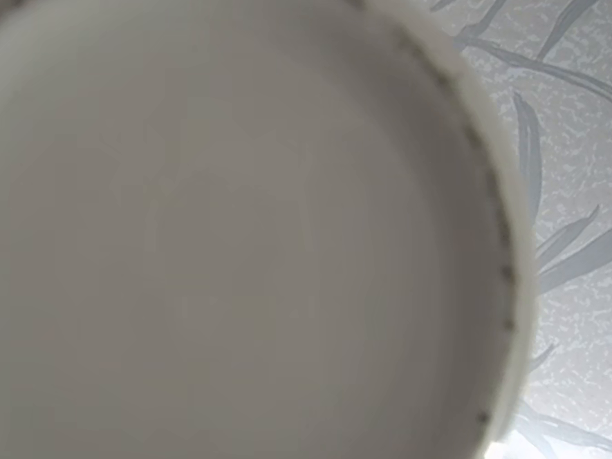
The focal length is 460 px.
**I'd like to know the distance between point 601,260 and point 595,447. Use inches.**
approximately 9.8 in

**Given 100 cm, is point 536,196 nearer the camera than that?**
yes

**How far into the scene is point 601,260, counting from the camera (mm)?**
approximately 772 mm

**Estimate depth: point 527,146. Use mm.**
approximately 757 mm

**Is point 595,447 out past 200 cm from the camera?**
no

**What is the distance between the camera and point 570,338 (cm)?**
approximately 75.9 cm

